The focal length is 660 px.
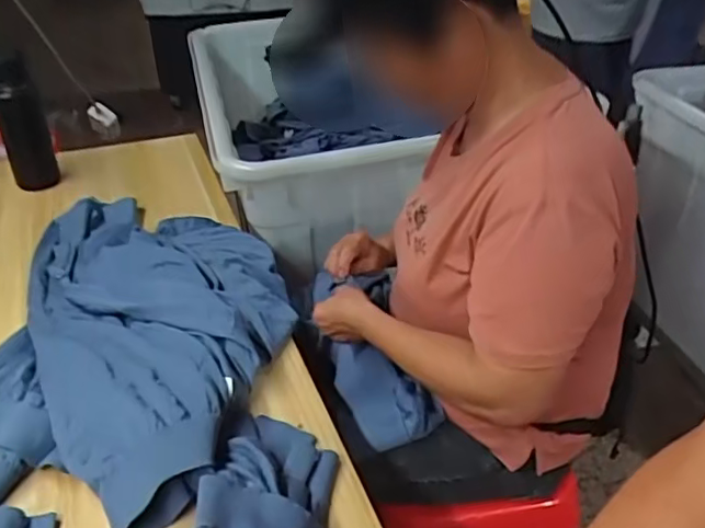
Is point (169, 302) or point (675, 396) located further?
point (675, 396)

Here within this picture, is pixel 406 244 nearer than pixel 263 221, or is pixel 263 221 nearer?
pixel 406 244

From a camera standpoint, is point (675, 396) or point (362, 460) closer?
point (362, 460)

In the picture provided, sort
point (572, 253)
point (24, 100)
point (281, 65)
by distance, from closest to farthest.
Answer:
point (572, 253) → point (24, 100) → point (281, 65)

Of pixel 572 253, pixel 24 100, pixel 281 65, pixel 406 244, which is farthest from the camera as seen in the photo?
pixel 281 65

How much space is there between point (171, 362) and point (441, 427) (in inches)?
13.99

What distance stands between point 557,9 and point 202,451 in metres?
1.467

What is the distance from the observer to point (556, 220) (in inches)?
25.23

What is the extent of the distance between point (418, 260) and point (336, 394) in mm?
225

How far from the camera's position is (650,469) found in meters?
0.383

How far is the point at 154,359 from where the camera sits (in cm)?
75.0

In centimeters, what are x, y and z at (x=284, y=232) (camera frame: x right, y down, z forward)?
(-12.4, -5.7, 120.8)

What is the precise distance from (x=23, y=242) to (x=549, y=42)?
127.6 centimetres

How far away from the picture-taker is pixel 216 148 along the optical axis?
108.9 centimetres

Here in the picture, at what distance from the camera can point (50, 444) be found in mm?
683

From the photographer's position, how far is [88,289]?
895mm

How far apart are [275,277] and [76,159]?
1.681 ft

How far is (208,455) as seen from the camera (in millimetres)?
645

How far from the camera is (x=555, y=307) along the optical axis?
2.166 ft

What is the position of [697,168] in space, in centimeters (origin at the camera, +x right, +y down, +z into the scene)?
(76.8, -21.3, 151.3)

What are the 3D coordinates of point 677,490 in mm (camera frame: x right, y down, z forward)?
(173, 121, 358)

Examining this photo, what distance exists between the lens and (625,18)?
1.878 m

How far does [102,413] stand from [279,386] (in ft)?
0.685
